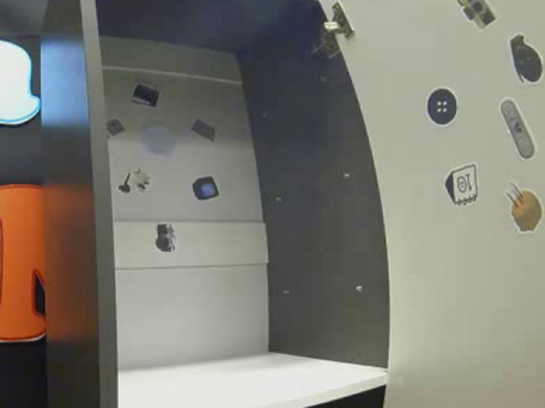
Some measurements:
distance camera the spot at (395, 199)
Use cm. No need to be exact. I'd say 53 cm.
Using depth, how far is the spot at (120, 163) from the spot at (238, 301)? Use cm. No need to be exact. approx 30 cm
The spot at (6, 21) and the spot at (417, 173): which is further from the camera? The spot at (6, 21), I'd say.
From the camera's point of view, is the spot at (151, 401) more than 50 cm away? No.
